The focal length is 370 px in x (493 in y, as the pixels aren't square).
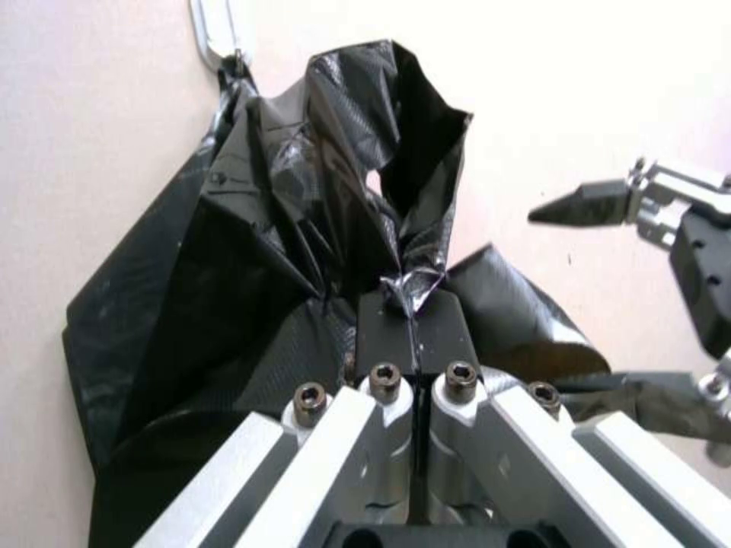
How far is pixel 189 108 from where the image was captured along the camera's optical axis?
29.0cm

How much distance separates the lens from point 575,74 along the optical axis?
526 mm

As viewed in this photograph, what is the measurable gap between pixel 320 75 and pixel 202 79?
0.607 feet

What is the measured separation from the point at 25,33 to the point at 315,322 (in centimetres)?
26.8

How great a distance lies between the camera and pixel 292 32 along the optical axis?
33.7cm

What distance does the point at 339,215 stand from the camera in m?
0.158

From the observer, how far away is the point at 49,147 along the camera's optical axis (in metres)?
0.250

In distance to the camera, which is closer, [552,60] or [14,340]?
[14,340]

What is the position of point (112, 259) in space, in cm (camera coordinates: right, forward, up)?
(-16.6, 24.0, 0.8)

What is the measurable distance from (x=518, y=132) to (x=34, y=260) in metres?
0.485

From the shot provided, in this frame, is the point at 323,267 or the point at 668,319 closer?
the point at 323,267

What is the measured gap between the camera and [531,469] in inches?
3.03

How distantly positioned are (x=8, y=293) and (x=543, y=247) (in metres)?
0.513

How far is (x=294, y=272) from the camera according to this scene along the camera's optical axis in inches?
6.20

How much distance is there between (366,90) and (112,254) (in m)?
0.192

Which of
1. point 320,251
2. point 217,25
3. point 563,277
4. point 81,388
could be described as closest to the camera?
point 320,251

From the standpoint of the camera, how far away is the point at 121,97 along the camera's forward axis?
271 mm

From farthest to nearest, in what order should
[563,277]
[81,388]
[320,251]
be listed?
[563,277]
[81,388]
[320,251]

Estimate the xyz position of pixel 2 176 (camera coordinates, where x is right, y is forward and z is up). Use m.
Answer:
(-0.236, 0.238, 0.049)

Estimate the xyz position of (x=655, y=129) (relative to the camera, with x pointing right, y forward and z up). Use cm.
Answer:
(48.5, 61.2, 18.4)

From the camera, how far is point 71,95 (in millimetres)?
257

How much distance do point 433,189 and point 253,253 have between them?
0.263 feet

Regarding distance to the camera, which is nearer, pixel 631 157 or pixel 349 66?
pixel 349 66
